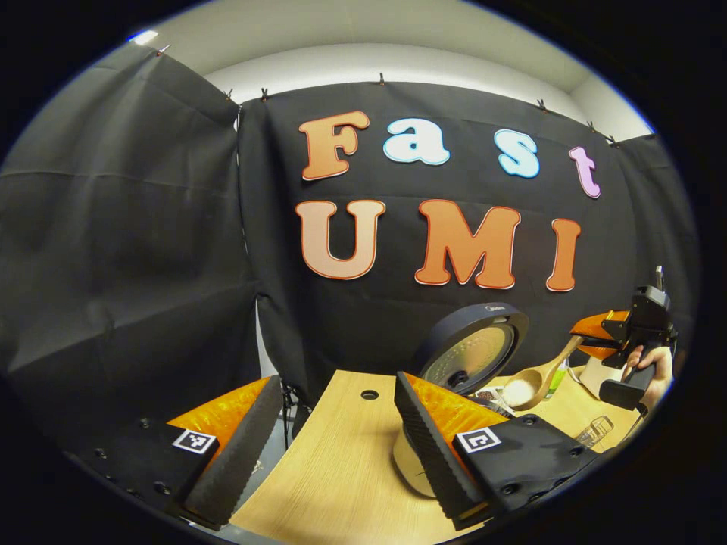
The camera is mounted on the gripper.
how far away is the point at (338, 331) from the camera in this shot 0.946 metres
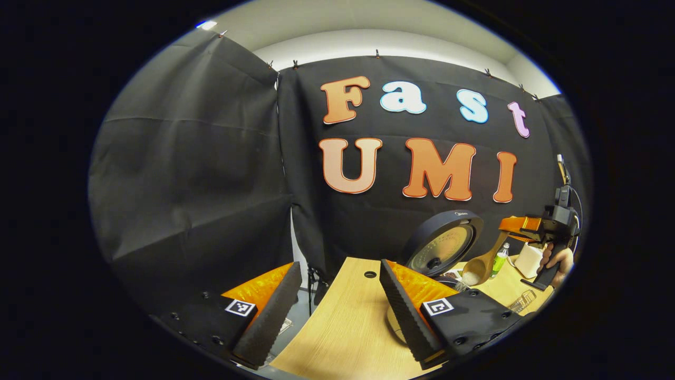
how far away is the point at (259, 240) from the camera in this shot 0.723 metres
